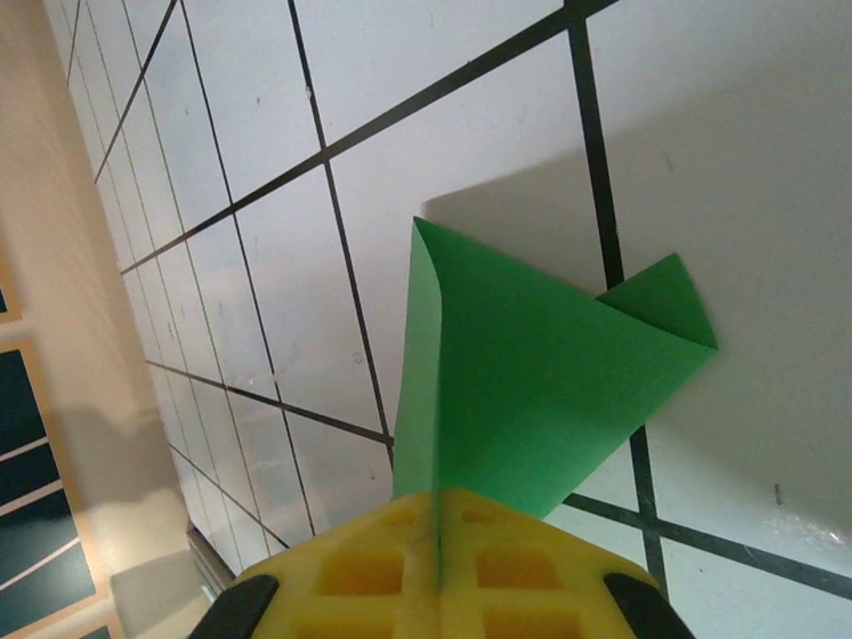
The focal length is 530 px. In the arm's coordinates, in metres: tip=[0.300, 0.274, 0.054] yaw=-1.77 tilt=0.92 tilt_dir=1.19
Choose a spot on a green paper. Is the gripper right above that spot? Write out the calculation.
Green paper: at (530, 376)
Going straight down, the gripper lands at: (545, 461)
Error right in the picture ≈ -0.005 m
Error up in the picture ≈ 0.017 m
Picture right, in the arm's axes = (cos(yaw), sin(yaw)) = (cos(-1.77), sin(-1.77)) = (-0.198, -0.980)
Picture up, in the arm's axes = (-sin(yaw), cos(yaw)) = (0.980, -0.198)
Move = error right × picture right + error up × picture up = -0.005 × (-0.198, -0.980) + 0.017 × (0.980, -0.198) = (0.018, 0.002) m
New position = tip + move = (0.300, 0.274) + (0.018, 0.002) = (0.318, 0.276) m
Length of the move = √(0.018² + 0.002²) = 0.018 m
Lined up (within 0.02 m)? 0.018 < 0.02, so yes
